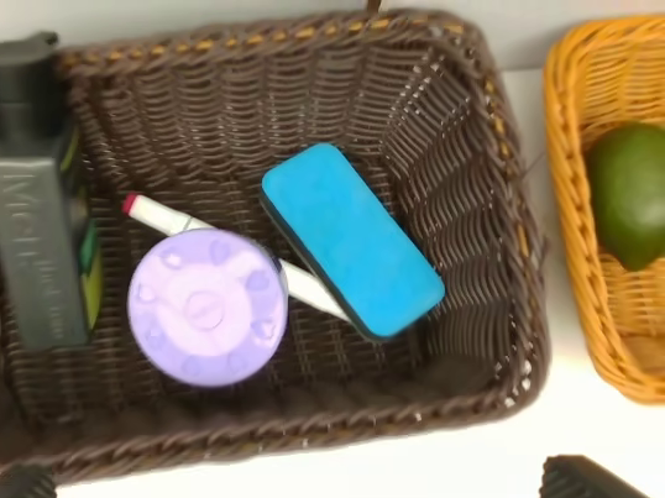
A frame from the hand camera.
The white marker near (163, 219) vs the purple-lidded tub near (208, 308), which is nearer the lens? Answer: The closer one is the purple-lidded tub.
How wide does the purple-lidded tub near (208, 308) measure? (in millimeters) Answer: I'd say 78 millimeters.
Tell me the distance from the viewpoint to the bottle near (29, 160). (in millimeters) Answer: About 319 millimeters.
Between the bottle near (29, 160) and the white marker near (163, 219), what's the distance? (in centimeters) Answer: About 10.9 centimeters apart.
